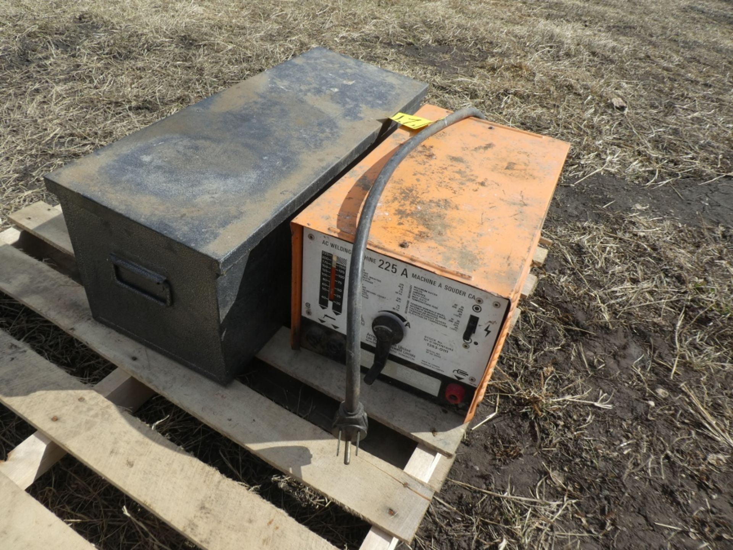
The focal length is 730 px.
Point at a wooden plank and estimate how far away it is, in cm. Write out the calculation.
Position in the image: (372, 397)
Endpoints: (265, 347), (459, 439)
Span in pixels = √((459 − 265)² + (439 − 347)²) = 215 px
Physical span ≈ 40.1 cm
Distance = focal length × physical span / span in pixels = 730 × 40.1 / 215 = 136.2 cm
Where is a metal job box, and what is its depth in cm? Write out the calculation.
Position in the image: (218, 206)
Endpoints: (101, 321), (371, 65)
Span in pixels = √((371 − 101)² + (321 − 65)²) = 372 px
Physical span ≈ 66.6 cm
Distance = focal length × physical span / span in pixels = 730 × 66.6 / 372 = 130.7 cm
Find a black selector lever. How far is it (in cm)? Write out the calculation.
Position in the image: (384, 341)
Endpoints: (370, 384), (393, 313)
Span in pixels = √((393 − 370)² + (384 − 313)²) = 75 px
Physical span ≈ 13.0 cm
Distance = focal length × physical span / span in pixels = 730 × 13.0 / 75 = 126.5 cm
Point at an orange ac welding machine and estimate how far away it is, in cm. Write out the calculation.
Position in the image: (423, 257)
Endpoints: (335, 431), (499, 125)
Span in pixels = √((499 − 335)² + (431 − 125)²) = 347 px
Physical span ≈ 60.6 cm
Distance = focal length × physical span / span in pixels = 730 × 60.6 / 347 = 127.5 cm
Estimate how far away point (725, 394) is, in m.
1.594
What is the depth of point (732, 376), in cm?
163.5
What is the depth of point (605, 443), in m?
1.478
